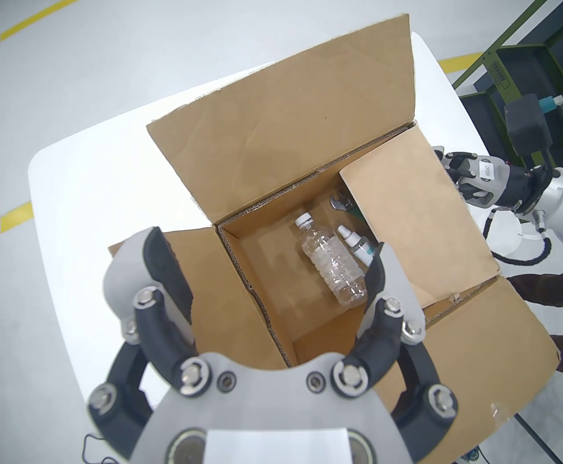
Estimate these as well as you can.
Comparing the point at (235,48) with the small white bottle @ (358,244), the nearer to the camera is the small white bottle @ (358,244).
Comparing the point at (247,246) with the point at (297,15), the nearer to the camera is the point at (247,246).
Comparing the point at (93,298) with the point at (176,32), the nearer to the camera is the point at (93,298).
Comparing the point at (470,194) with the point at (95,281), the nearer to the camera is the point at (470,194).
